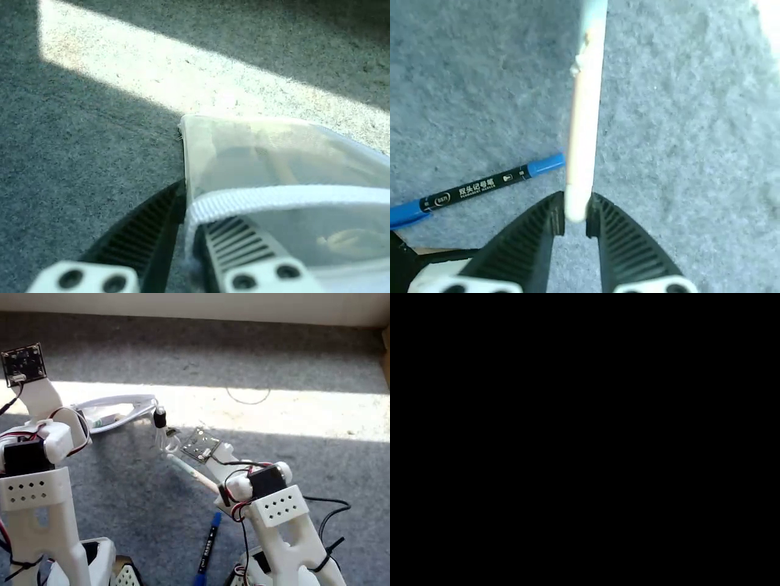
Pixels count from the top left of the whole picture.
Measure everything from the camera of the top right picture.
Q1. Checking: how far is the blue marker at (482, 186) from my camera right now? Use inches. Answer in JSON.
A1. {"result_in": 7.0}

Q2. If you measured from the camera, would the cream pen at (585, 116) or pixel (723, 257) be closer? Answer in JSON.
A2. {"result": "cream pen at (585, 116)"}

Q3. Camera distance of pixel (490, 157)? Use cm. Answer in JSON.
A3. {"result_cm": 18.3}

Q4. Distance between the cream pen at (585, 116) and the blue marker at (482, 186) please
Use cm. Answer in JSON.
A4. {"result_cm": 9.8}

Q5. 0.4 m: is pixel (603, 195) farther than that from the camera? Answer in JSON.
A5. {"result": false}

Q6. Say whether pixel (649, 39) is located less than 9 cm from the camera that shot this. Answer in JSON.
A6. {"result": false}

